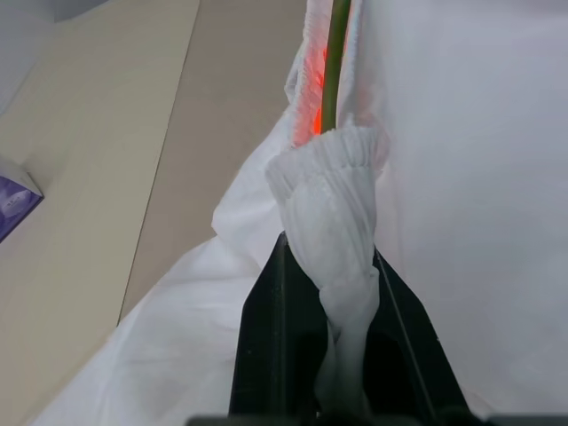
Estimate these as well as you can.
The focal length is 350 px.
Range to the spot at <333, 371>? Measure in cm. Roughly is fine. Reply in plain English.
Maybe 6 cm.

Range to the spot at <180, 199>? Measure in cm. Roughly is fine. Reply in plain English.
Maybe 31 cm.

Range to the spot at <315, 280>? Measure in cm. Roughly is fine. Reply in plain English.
Maybe 6 cm.

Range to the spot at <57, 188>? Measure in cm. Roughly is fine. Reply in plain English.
Maybe 40 cm.

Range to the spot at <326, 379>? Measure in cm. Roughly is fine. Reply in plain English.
Maybe 6 cm.

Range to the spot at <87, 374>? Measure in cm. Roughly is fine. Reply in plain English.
Maybe 24 cm.

